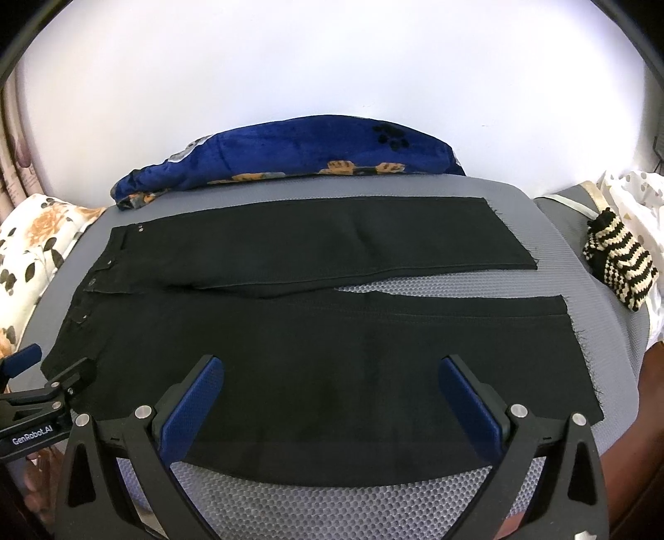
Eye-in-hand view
distance camera the spot at (301, 273)
[millimetres]
302

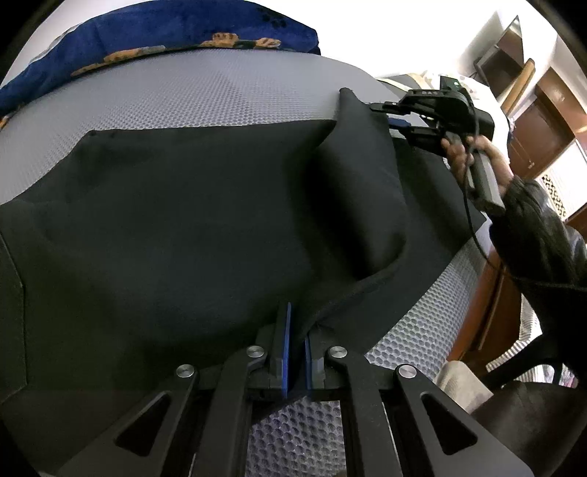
distance camera the spot at (158, 226)
[millimetres]
119

